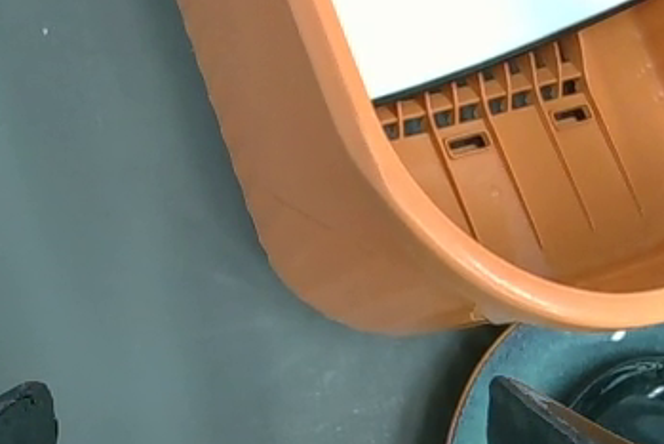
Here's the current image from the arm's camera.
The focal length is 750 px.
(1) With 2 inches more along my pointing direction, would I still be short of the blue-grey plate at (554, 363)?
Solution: yes
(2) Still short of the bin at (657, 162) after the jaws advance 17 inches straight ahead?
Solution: no
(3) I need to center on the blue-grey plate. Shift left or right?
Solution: My answer: right.
